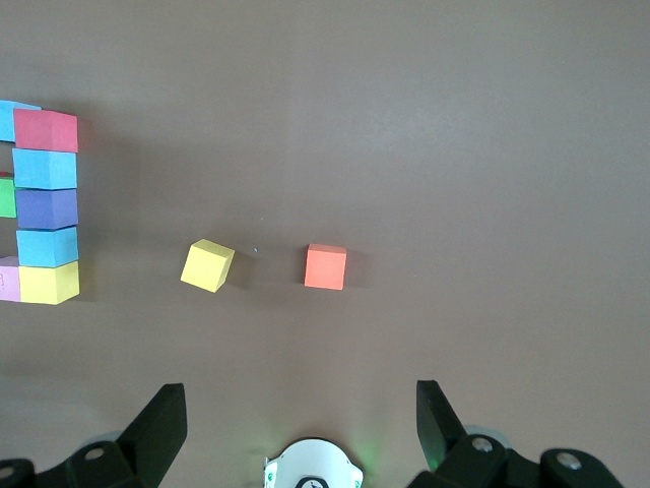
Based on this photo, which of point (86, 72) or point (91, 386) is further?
point (91, 386)

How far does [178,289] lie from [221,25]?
1.465ft

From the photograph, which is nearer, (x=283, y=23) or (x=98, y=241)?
(x=283, y=23)

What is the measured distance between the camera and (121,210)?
67.9cm

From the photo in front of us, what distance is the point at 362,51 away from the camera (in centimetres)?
62.1

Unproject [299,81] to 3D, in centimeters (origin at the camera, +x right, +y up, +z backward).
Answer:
(-4.6, 26.4, -63.2)

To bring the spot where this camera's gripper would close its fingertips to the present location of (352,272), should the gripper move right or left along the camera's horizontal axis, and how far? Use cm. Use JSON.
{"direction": "right", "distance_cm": 5.6}

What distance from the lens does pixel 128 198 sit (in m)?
0.674

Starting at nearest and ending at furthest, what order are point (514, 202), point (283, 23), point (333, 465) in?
point (283, 23) → point (514, 202) → point (333, 465)

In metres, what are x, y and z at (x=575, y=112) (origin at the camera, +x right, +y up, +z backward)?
(0.401, 0.216, -0.630)

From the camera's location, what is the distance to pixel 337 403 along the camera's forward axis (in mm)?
739

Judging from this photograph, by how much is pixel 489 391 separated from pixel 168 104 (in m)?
0.761

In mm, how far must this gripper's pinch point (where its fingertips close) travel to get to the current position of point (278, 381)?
608

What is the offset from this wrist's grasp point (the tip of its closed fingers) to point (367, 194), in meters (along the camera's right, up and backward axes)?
(0.078, 0.146, -0.500)

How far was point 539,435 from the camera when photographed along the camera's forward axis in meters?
0.742

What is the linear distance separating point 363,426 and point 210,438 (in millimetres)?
297

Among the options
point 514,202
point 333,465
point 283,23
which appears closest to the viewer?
point 283,23

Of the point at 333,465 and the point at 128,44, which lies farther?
the point at 333,465

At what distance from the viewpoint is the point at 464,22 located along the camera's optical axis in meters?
0.610

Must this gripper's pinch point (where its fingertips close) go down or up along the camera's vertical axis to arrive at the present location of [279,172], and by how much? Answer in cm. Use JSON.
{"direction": "up", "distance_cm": 18.3}

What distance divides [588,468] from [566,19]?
2.370 ft

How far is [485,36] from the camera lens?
2.009 feet

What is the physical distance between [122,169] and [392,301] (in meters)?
0.519

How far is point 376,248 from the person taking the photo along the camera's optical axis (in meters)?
0.682

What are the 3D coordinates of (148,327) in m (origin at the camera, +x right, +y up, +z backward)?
(-0.329, -0.151, -0.720)

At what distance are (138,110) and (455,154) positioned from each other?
52.9 cm

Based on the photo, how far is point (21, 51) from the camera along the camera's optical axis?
632mm
